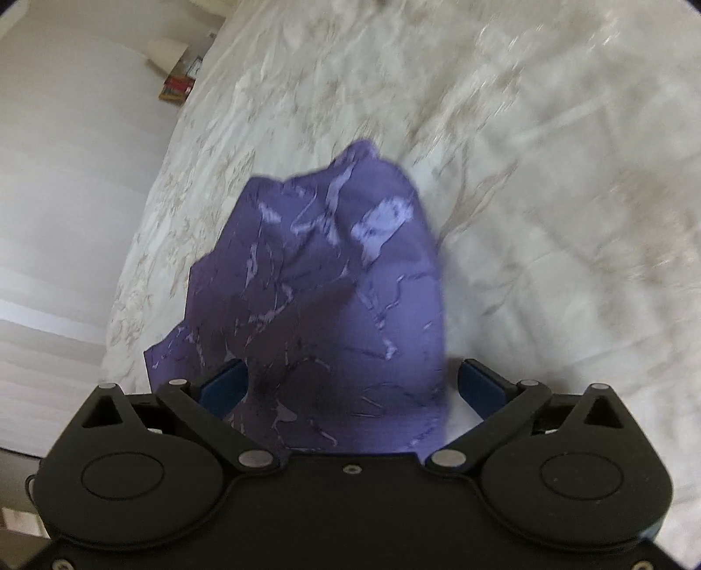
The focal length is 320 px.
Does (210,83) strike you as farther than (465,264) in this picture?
Yes

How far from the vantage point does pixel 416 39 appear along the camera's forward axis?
0.731 feet

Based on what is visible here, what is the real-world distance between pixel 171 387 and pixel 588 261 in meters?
0.158

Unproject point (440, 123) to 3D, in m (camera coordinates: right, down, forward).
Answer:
(0.054, -0.106, 0.184)

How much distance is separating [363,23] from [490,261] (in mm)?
335

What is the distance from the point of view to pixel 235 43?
705mm

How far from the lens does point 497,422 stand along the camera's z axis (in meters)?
0.069

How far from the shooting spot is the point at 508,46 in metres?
0.158

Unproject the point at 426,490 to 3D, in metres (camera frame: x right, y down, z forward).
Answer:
(0.013, 0.035, 0.049)

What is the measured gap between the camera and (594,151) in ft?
0.375

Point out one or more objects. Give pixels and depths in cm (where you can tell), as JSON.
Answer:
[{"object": "bedspread", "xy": [525, 175], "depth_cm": 14.0}, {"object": "purple cloth", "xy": [332, 280]}]

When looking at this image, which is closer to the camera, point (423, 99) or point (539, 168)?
point (539, 168)

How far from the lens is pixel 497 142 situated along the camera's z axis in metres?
0.154

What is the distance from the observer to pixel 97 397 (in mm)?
70

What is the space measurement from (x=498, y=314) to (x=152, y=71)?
2.057 meters

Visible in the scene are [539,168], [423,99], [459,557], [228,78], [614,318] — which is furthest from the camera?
[228,78]

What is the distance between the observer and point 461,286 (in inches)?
6.24

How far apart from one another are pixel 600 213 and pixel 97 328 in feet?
5.254
